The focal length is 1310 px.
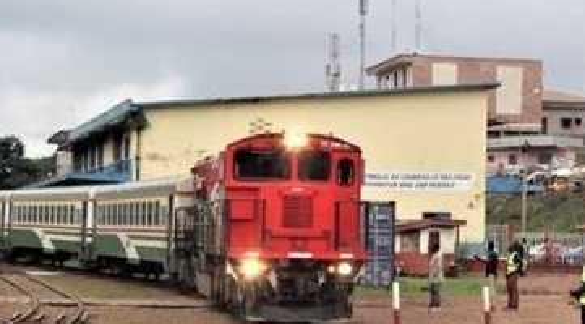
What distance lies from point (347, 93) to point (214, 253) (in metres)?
28.2

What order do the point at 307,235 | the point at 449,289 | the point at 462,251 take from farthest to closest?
the point at 462,251, the point at 449,289, the point at 307,235

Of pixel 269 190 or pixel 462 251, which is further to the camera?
pixel 462 251

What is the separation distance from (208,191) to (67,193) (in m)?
20.4

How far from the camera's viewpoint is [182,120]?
5675 cm

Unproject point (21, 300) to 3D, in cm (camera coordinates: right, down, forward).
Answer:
(-614, 314, 2957)

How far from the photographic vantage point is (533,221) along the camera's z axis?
75.2 meters

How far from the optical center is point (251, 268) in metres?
22.6

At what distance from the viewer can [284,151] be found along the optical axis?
23538mm

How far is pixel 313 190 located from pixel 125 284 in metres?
15.5

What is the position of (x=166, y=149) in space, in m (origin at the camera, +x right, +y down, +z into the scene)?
(-5.54, -0.53, 57.29)

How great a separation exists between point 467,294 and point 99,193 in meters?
12.4

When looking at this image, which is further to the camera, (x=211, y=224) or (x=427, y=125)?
(x=427, y=125)

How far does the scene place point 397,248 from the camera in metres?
45.8

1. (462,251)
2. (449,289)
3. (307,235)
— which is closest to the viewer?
(307,235)

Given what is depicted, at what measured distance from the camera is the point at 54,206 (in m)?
46.3

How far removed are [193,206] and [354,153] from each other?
5.83 meters

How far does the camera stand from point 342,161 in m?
23.8

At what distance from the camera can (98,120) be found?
2602 inches

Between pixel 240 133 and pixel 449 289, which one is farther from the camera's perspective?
pixel 240 133

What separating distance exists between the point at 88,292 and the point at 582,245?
26813 millimetres

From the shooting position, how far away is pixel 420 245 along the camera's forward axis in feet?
151

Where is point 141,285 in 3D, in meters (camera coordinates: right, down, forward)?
(-4.24, 3.49, 36.73)
